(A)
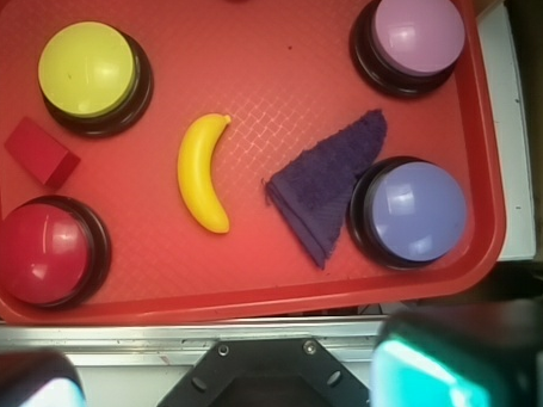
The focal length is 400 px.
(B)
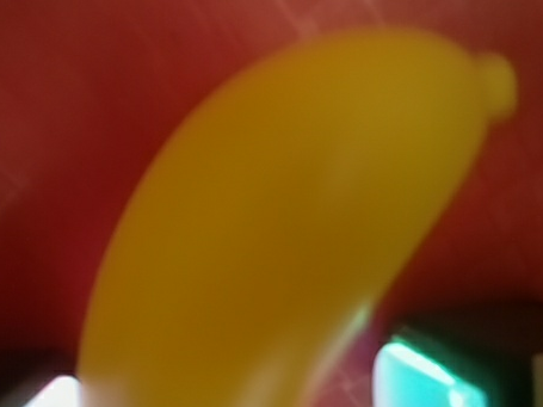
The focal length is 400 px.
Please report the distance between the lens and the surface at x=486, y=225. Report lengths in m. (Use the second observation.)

0.069 metres

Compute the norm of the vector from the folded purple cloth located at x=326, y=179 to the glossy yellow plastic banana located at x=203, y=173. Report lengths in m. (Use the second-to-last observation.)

0.090 metres

